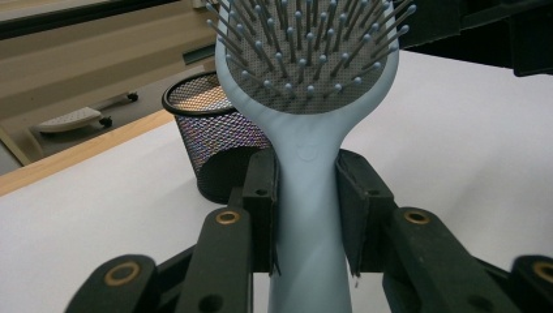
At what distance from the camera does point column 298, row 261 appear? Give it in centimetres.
8.2 cm.
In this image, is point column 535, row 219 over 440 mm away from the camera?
No.
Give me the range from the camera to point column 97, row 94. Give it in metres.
1.237 m.
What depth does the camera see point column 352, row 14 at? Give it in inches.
3.5 in.
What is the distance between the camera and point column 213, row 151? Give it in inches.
8.9 in.
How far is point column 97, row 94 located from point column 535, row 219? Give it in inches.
57.3 in.
